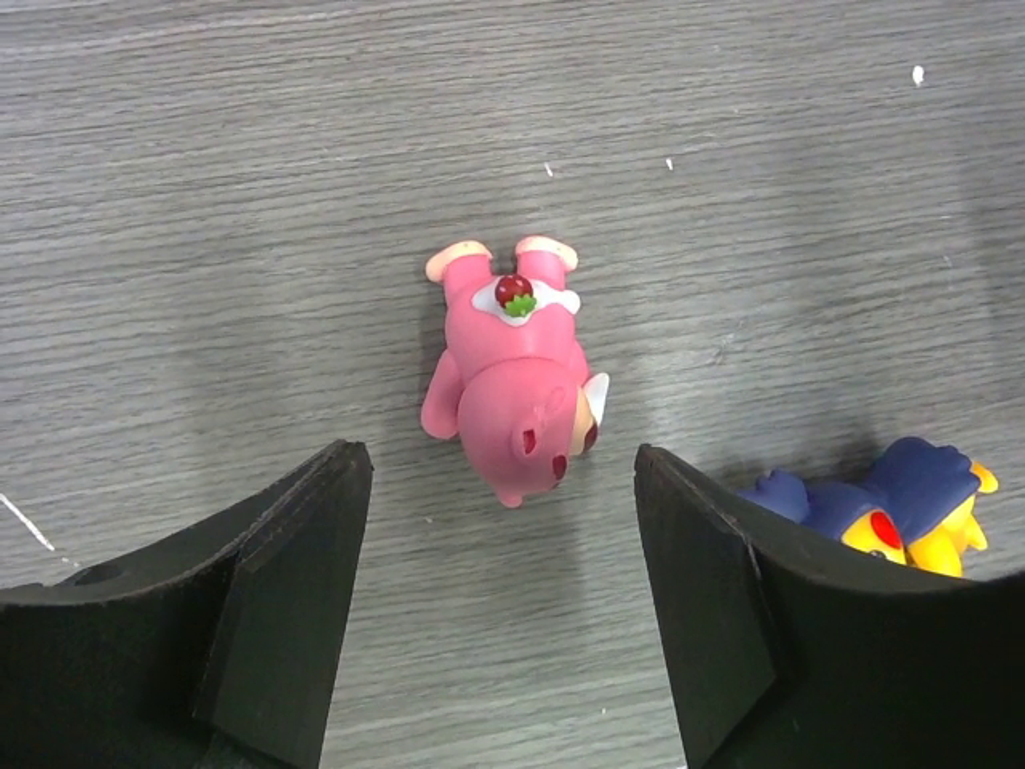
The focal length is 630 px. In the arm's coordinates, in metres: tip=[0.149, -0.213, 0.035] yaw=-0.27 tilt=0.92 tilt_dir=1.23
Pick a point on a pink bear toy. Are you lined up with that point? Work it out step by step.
Pink bear toy: pixel (510, 383)
Where the gripper would land, going straight down: (499, 465)
Gap right in the image ≈ 0.002 m
Gap up in the image ≈ 0.018 m
Image right, in the arm's axes = (cos(yaw), sin(yaw)) = (cos(-0.27), sin(-0.27)) = (0.964, -0.267)
Image up, in the arm's axes = (-sin(yaw), cos(yaw)) = (0.267, 0.964)
Move = gap right × image right + gap up × image up = 0.002 × (0.964, -0.267) + 0.018 × (0.267, 0.964) = (0.007, 0.017) m
Goal = tip + move = (0.149, -0.213) + (0.007, 0.017) = (0.156, -0.196) m
Distance to move = √(0.007² + 0.017²) = 0.018 m
Lined up (within 0.02 m)? 0.018 < 0.02, so yes
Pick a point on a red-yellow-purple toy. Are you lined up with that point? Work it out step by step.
Red-yellow-purple toy: pixel (892, 505)
Where the gripper would land, going straight down: (499, 465)
Gap right in the image ≈ 0.097 m
Gap up in the image ≈ -0.010 m
Image right, in the arm's axes = (cos(yaw), sin(yaw)) = (cos(-0.27), sin(-0.27)) = (0.964, -0.267)
Image up, in the arm's axes = (-sin(yaw), cos(yaw)) = (0.267, 0.964)
Move = gap right × image right + gap up × image up = 0.097 × (0.964, -0.267) + (-0.010) × (0.267, 0.964) = (0.091, -0.036) m
Goal = tip + move = (0.149, -0.213) + (0.091, -0.036) = (0.240, -0.249) m
Distance to move = √(0.091² + (-0.036)²) = 0.098 m
Lined up (within 0.02 m)? 0.098 ≥ 0.02, so no
